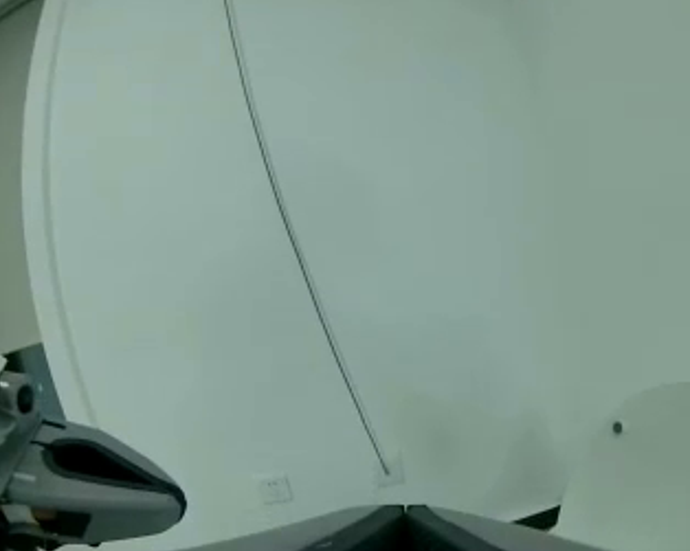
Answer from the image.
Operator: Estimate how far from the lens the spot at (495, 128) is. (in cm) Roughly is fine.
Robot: 85
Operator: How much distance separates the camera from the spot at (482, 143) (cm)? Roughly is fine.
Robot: 85
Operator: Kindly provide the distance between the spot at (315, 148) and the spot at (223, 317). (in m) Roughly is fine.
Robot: 0.49
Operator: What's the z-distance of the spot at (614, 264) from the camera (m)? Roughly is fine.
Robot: 0.62
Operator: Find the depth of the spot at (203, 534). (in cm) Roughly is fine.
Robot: 85
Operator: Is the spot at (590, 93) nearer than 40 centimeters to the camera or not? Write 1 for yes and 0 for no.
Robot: 0
